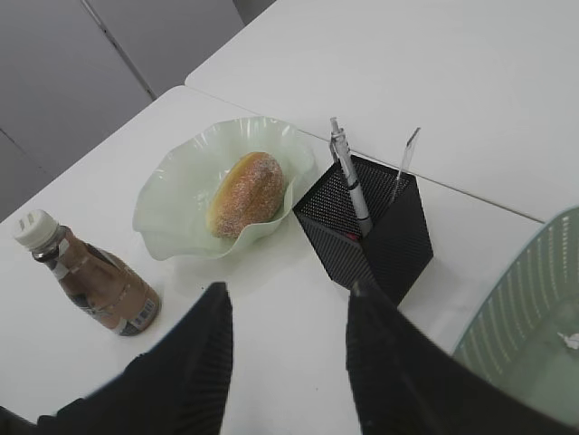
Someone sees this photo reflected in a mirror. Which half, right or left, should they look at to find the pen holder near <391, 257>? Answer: Left.
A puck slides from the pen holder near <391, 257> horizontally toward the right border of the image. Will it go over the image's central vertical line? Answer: No.
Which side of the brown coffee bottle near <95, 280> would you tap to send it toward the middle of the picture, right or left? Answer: Left.
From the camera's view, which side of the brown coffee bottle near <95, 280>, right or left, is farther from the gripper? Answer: Left.
